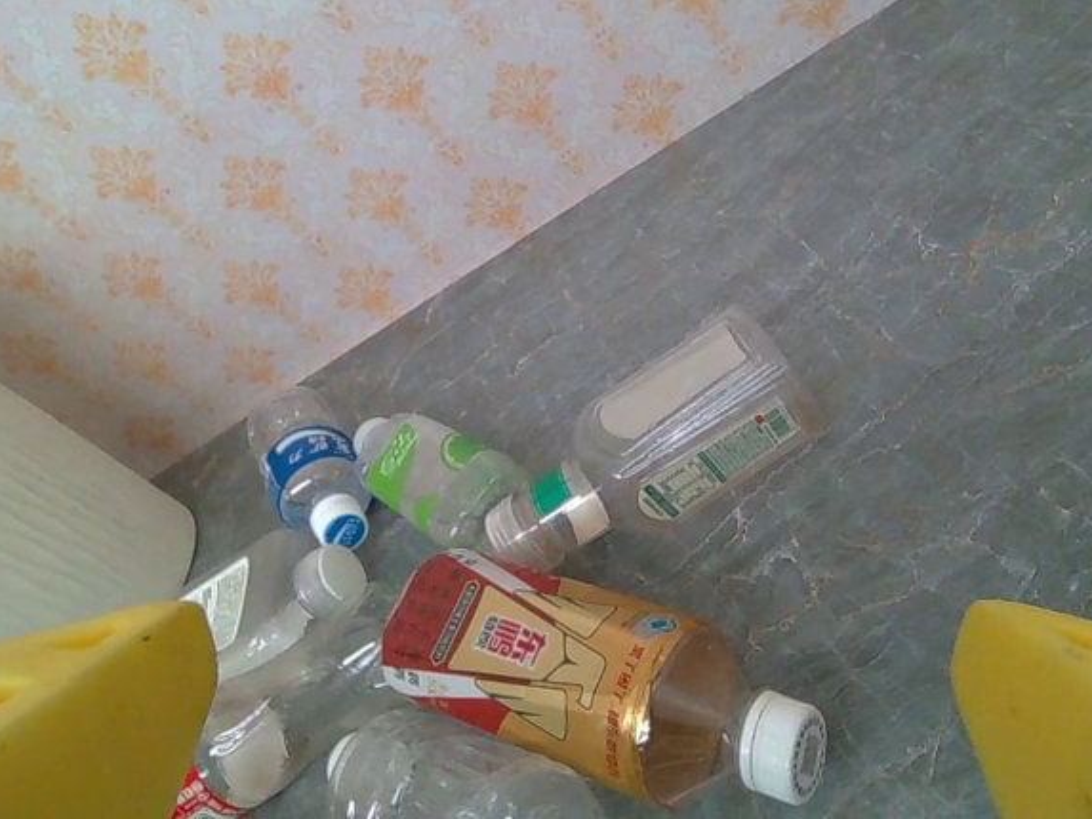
- Rebuilding this photo as paper cutout layers, should the tea bottle at (x=574, y=667) be placed in front of the blue-label bottle at (x=307, y=456)?
- yes
- First claim: the blue-label bottle at (x=307, y=456) is not nearer the camera than the tea bottle at (x=574, y=667). Second claim: the tea bottle at (x=574, y=667) is not nearer the camera than the blue-label bottle at (x=307, y=456). Which is mistaken, the first claim or the second claim?
- the second claim
- Suppose the blue-label bottle at (x=307, y=456) and the tea bottle at (x=574, y=667) swapped spots. In the image, which side of the blue-label bottle at (x=307, y=456) would the tea bottle at (x=574, y=667) then be on: left or right?
- left
- If someone behind the camera can't find the blue-label bottle at (x=307, y=456), should I say check to the right or left of the tea bottle at (x=574, y=667)?
- left
- Using the usual image convention with the origin at the top-left corner, which has a smaller row index: the blue-label bottle at (x=307, y=456) or the tea bottle at (x=574, y=667)?
- the blue-label bottle
